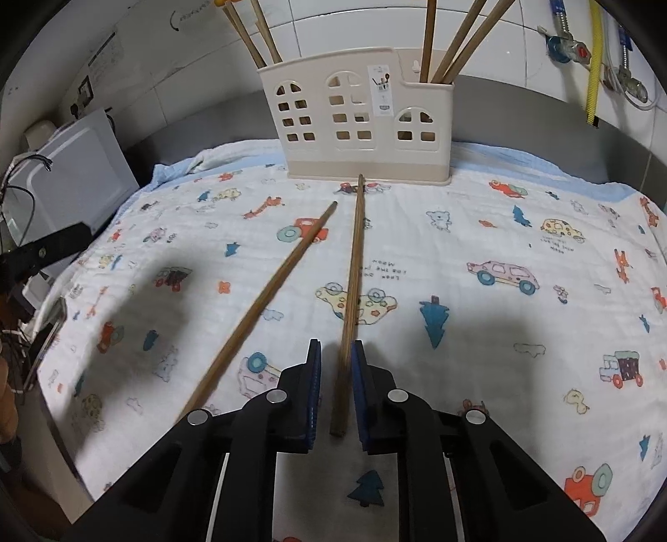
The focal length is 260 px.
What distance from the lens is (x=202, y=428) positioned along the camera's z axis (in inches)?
2.39

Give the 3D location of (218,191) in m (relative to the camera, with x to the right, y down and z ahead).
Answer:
(-0.159, -0.128, 0.315)

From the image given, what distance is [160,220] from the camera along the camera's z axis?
303 mm

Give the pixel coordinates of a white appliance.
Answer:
(75, 175)

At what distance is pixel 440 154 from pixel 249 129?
1.027 ft

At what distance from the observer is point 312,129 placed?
234 mm

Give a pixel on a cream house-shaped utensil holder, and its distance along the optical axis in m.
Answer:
(362,121), 0.210 m

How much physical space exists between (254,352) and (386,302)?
3.38 inches

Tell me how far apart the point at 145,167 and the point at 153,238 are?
14.68 inches

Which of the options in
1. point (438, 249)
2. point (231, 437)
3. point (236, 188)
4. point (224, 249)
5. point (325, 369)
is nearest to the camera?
point (231, 437)

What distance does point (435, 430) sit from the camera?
0.061m

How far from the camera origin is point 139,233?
0.295 m

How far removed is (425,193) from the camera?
0.751 ft

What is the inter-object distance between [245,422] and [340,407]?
62mm

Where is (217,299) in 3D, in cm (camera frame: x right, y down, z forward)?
(-8.7, 1.2, 18.0)

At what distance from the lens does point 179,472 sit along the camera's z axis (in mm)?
43

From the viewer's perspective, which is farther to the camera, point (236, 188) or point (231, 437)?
point (236, 188)

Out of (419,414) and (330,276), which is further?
(330,276)

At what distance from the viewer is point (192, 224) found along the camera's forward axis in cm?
26.8
